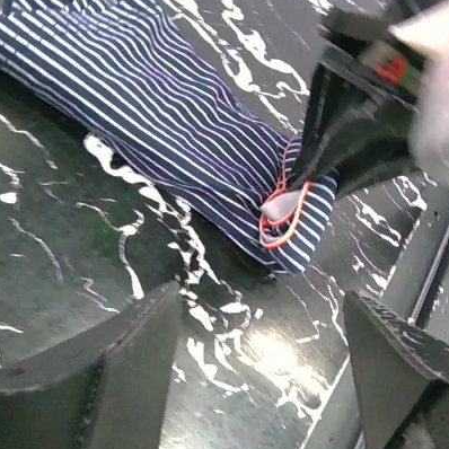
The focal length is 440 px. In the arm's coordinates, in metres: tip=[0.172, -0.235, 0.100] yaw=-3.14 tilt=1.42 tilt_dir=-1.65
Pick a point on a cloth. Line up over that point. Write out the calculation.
Cloth: pixel (105, 58)
Where the gripper would land: (175, 362)
Error right in the image ≈ -0.070 m
Error up in the image ≈ 0.159 m
Image right, in the arm's axes = (cos(yaw), sin(yaw)) = (cos(-3.14), sin(-3.14)) = (-1.000, -0.002)
Image up, in the arm's axes = (-sin(yaw), cos(yaw)) = (0.002, -1.000)
Move = error right * image right + error up * image up = -0.070 * (-1.000, -0.002) + 0.159 * (0.002, -1.000) = (0.070, -0.159) m
New position = tip + move = (0.172, -0.235) + (0.070, -0.159) = (0.242, -0.394) m
Distance to move = sqrt(0.070^2 + (-0.159)^2) = 0.174 m
Lined up already (within 0.02 m)? 0.174 >= 0.02, so no
